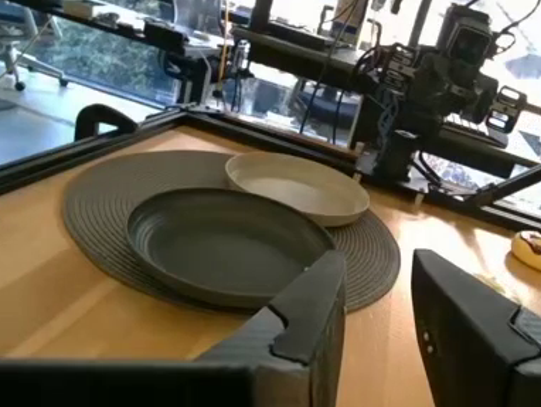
**Question:** Side offset from my fingertips to the dark plate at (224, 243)? Measure in meters.
**Answer:** left 0.12 m

**Question:** By how much should the gripper move forward to bring its tips level with the dark plate? Measure in meters.
**Answer:** roughly 0.31 m

